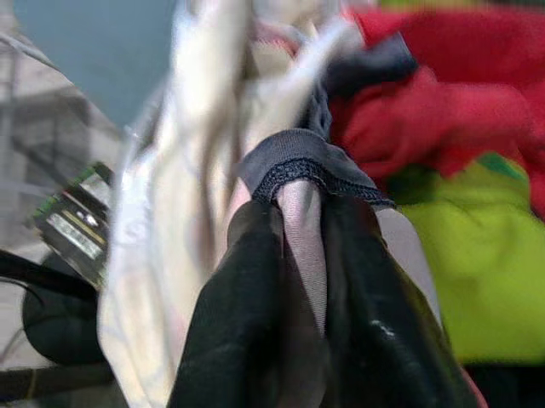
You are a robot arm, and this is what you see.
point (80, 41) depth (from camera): 277 mm
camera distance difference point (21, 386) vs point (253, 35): 328 mm
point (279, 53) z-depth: 159 mm
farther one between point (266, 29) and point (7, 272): Point (7, 272)
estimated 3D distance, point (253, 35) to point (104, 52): 189 mm
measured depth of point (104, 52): 290 mm
